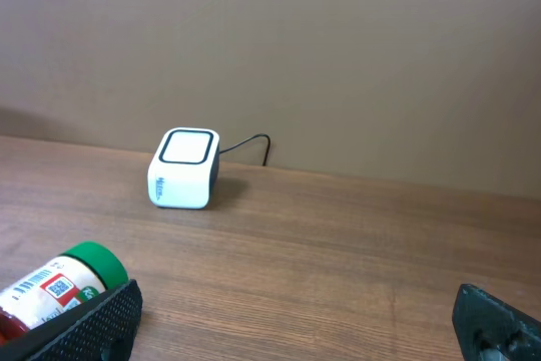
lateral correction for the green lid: Left
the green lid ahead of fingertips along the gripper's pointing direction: 161 mm
